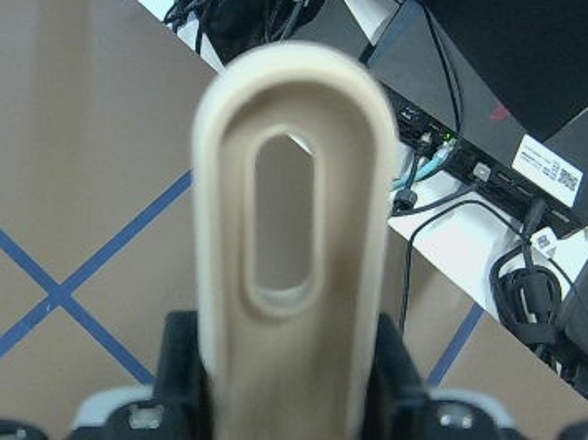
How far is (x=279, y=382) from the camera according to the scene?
154 mm

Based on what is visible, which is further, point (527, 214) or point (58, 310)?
point (527, 214)

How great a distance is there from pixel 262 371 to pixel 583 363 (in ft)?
2.446

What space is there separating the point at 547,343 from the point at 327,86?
0.747 m

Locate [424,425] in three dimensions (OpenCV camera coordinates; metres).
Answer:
(0.018, 0.029, 0.111)

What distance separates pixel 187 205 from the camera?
0.624 metres

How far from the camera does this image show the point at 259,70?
0.122 metres

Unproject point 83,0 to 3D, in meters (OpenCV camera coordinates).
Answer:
(-0.193, -0.202, 0.684)

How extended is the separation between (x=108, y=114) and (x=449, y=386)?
36.3 cm

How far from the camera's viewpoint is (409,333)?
0.661 metres

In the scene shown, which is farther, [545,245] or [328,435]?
[545,245]

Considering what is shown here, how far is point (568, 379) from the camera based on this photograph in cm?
81.4

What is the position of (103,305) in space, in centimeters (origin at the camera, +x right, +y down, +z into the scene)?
(-14.0, 6.3, 55.6)

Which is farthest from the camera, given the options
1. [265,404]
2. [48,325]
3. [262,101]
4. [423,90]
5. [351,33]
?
[351,33]

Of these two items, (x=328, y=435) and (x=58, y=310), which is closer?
(x=328, y=435)

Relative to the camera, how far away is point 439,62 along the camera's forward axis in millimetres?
919

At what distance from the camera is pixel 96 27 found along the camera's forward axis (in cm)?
67.4

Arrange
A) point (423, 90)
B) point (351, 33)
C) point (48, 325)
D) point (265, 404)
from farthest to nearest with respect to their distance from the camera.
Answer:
point (351, 33) → point (423, 90) → point (48, 325) → point (265, 404)

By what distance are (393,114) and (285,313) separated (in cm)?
75.5

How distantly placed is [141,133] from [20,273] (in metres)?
0.165

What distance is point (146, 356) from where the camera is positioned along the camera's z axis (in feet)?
1.807

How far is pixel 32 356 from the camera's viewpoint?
51.9 centimetres

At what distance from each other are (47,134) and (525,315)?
0.524m
